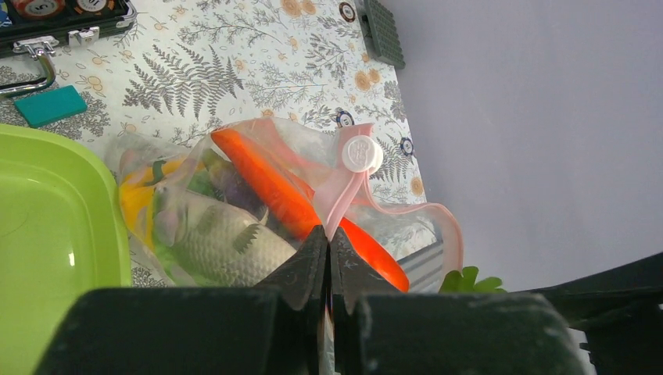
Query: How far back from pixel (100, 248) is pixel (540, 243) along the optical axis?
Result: 28.2 centimetres
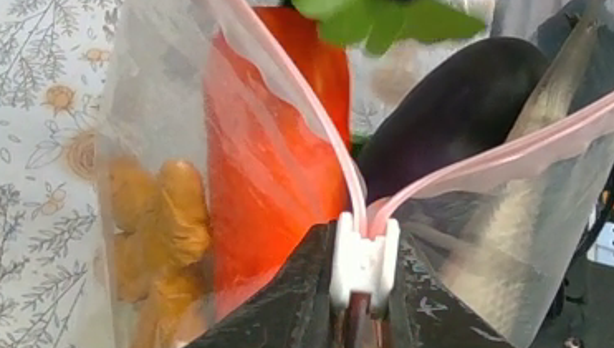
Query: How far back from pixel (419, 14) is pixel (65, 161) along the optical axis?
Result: 29.6 centimetres
